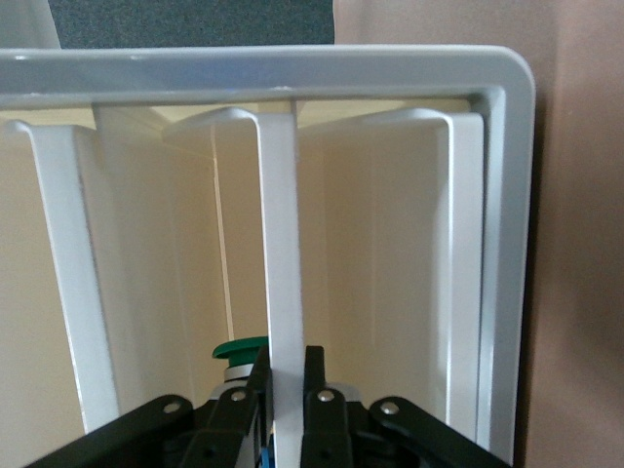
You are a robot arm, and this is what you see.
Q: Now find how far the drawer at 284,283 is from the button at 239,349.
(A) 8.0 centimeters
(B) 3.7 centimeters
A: A
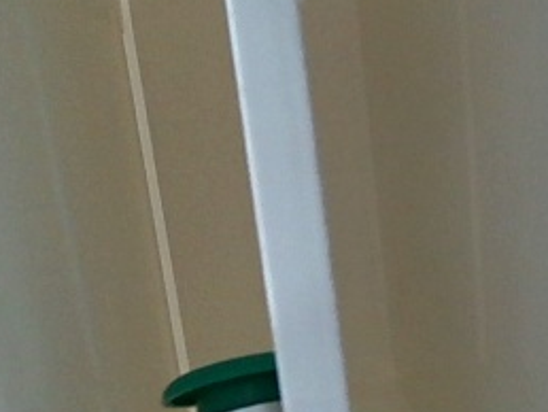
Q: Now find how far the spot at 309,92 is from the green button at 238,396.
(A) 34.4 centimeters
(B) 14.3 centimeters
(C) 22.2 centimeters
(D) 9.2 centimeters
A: D
